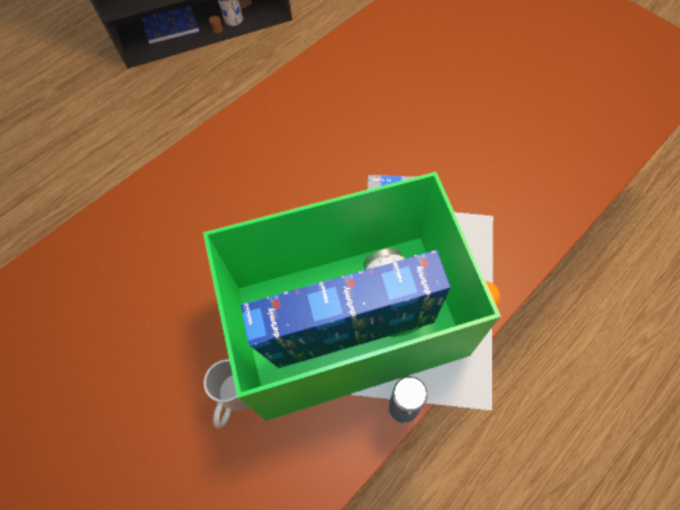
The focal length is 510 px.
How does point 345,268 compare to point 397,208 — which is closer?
point 397,208

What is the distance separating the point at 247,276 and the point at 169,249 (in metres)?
0.20

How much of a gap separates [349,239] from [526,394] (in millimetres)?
933

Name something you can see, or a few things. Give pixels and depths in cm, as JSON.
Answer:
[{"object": "mug", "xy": [222, 389], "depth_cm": 89.6}, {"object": "box", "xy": [347, 310], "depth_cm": 65.4}, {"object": "can", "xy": [407, 398], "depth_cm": 74.6}]

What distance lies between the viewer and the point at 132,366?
0.93 meters

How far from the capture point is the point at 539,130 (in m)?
1.13

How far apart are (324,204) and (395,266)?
188 mm

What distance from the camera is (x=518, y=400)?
1513mm

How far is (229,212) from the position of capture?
106.1cm

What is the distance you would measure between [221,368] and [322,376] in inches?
8.89

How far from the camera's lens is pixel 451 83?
1.20m

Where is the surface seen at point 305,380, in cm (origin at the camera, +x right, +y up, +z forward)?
(-4.7, -17.4, 70.0)

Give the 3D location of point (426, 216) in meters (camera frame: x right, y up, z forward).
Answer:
(0.160, 0.071, 0.922)

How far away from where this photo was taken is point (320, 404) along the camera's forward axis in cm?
88.1

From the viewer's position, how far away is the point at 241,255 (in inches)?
34.23

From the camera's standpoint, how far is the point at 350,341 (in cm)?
79.3

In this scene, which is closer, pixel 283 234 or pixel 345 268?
pixel 283 234
